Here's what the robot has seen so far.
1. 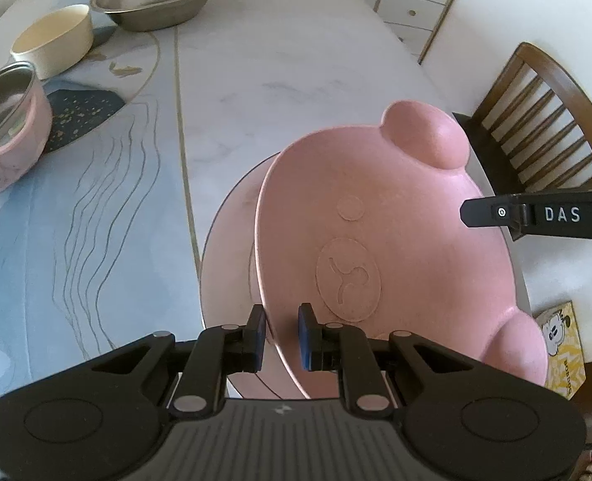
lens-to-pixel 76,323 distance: 17.7 cm.
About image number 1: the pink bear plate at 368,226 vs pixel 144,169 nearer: The pink bear plate at 368,226.
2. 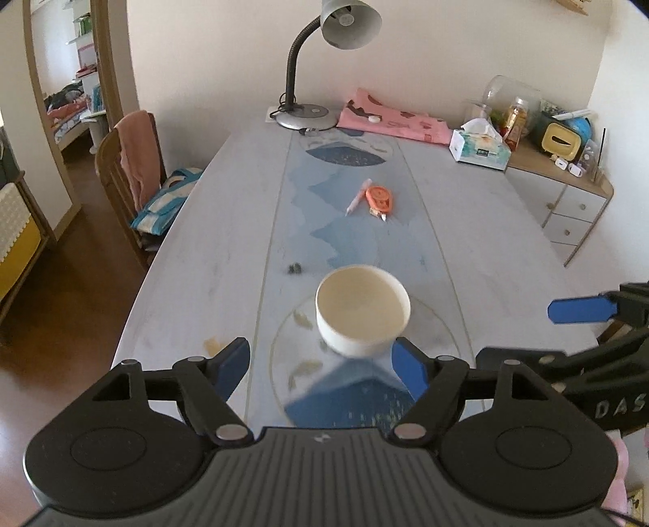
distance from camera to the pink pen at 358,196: 58.2 cm.
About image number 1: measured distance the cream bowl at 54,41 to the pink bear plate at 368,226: 37.7 cm.
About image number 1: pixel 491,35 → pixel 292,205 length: 111.3 cm.
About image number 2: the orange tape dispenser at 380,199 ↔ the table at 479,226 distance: 21.9 cm.
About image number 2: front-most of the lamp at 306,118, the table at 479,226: The table.
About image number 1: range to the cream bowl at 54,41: 21.2 cm.
